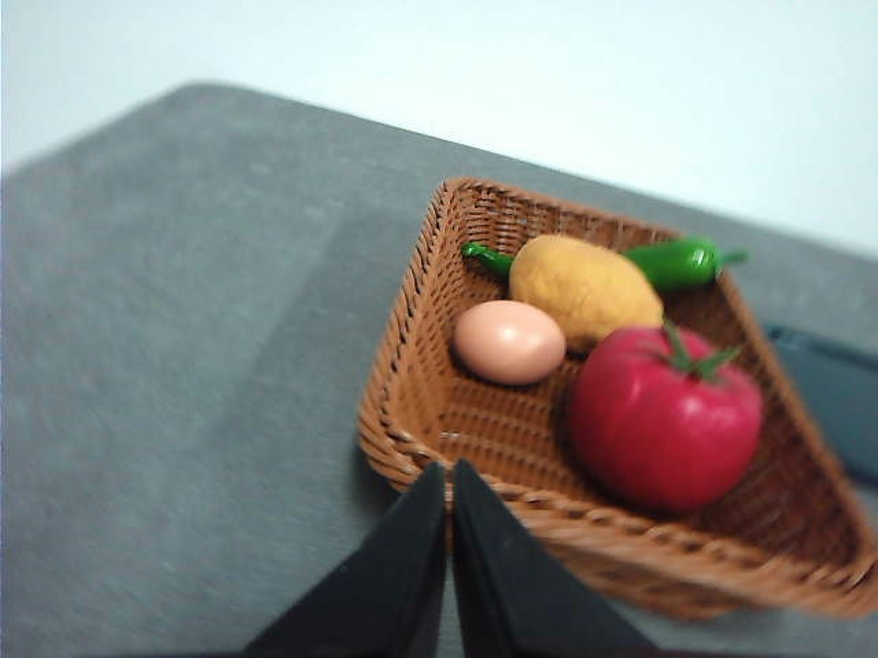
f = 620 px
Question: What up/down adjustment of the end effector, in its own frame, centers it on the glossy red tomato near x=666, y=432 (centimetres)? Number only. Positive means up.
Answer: -5.2

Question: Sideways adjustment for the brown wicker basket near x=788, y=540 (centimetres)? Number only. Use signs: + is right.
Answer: +13.5

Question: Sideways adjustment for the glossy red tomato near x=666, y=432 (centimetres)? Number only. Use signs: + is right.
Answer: +8.4

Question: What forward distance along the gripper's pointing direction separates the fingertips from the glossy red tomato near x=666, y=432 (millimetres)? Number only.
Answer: 110

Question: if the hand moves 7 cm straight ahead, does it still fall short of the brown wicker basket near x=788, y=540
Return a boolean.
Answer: true

